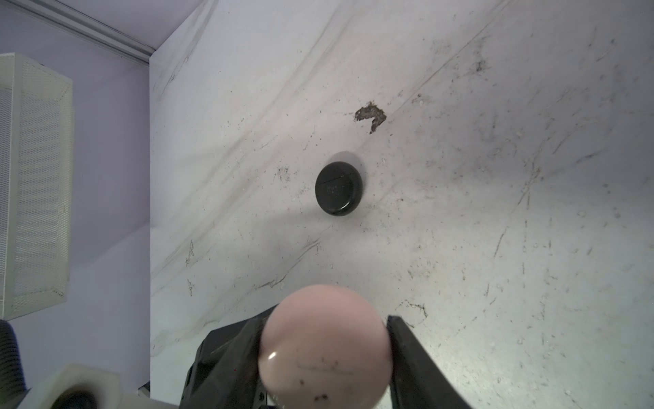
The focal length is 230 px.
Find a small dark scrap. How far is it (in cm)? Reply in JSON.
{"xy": [369, 112], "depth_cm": 22.1}
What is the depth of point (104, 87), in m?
0.494
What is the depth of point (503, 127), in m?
0.163
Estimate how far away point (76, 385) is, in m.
0.112
